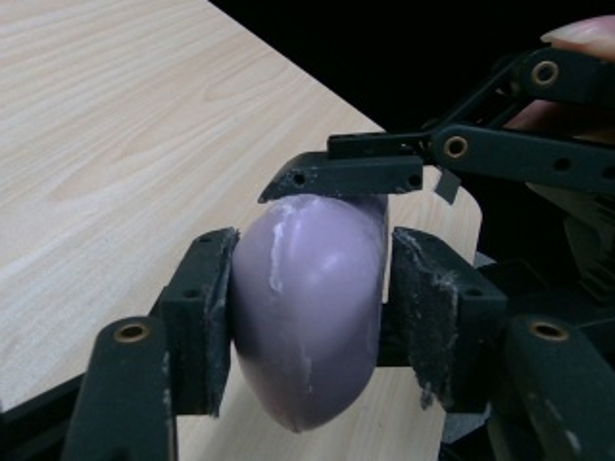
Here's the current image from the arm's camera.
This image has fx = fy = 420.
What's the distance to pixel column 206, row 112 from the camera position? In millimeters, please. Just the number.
325
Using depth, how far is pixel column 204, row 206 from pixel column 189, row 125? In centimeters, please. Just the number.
7.6
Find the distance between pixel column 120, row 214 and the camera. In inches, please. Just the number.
9.3
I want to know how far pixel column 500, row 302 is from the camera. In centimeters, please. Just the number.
7.0
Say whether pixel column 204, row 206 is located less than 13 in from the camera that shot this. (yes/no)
Yes.
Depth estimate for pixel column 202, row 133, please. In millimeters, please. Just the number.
308
